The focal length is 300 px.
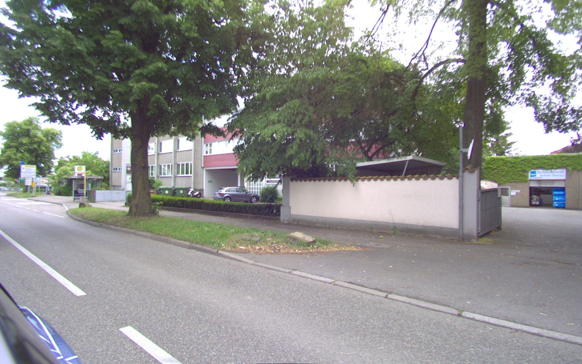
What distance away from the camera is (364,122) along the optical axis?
11705 millimetres

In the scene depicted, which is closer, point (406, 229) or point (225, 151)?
point (406, 229)

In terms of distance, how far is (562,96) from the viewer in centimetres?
1118

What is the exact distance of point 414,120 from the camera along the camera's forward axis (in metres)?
13.0

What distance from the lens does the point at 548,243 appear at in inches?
302

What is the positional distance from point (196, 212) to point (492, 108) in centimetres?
1407

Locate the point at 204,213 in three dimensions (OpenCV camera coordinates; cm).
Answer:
(-442, 168, 1621)

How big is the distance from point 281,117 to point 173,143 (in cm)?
3372

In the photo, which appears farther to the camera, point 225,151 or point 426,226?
point 225,151

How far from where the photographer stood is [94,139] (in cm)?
1405

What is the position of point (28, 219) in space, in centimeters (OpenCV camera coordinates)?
(-1214, 177, 1425)

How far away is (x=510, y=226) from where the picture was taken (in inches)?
424

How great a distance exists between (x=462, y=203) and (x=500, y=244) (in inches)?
48.2

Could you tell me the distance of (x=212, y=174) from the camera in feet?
126

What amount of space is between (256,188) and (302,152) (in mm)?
20783

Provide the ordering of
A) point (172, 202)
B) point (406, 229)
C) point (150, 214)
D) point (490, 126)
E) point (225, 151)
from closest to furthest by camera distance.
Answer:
point (406, 229)
point (490, 126)
point (150, 214)
point (172, 202)
point (225, 151)

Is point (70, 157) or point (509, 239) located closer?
point (509, 239)

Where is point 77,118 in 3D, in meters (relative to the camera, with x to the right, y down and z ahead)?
(-9.49, -2.76, 13.75)

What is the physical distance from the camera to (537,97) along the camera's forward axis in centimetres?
1039

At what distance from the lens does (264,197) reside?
29087 millimetres

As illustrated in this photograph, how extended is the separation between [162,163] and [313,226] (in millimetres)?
36788

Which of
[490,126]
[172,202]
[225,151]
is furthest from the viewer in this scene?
[225,151]

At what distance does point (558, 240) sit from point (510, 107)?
5.17 m
